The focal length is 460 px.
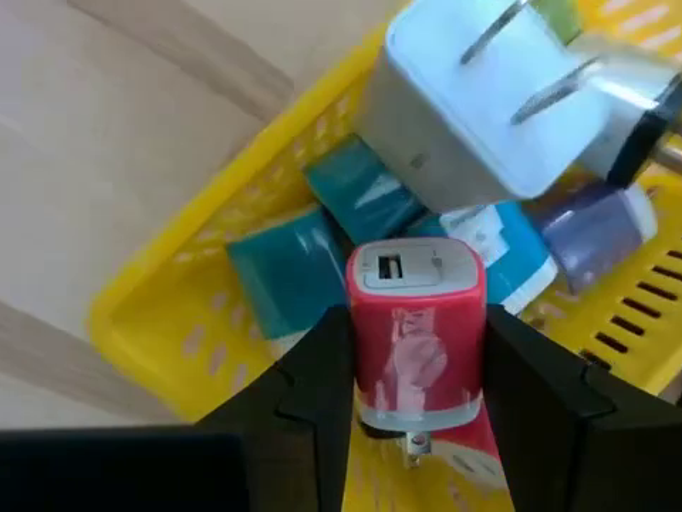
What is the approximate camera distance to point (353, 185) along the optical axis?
113mm

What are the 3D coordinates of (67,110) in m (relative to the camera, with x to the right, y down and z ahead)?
(-0.076, -0.041, 0.136)

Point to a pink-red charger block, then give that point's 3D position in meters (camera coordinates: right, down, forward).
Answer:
(415, 334), at (0.015, 0.016, 0.091)

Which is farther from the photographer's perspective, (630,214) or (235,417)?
(630,214)

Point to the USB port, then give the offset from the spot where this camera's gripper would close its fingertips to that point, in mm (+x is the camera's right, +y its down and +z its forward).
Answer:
[392, 266], offset (-9, -15, -10)

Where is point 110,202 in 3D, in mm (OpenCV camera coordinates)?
(-67, -16, 141)

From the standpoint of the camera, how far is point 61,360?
0.483ft

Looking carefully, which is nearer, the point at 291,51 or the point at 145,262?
the point at 145,262

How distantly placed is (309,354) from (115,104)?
101mm

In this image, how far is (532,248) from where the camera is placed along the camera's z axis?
0.407 feet

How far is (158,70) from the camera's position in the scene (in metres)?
0.137

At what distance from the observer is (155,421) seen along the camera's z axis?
0.508 feet

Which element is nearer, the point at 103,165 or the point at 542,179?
the point at 542,179

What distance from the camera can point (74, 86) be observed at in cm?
13.5

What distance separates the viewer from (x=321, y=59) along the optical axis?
143 millimetres

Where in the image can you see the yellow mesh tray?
[186, 297]

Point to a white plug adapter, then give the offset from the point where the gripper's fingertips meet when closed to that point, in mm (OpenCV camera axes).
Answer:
(483, 105), offset (3, -42, -34)

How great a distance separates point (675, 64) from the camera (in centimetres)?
11.2

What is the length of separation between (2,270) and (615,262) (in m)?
0.182

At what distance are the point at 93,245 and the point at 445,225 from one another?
0.339 ft

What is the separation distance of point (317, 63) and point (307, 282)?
0.234 feet
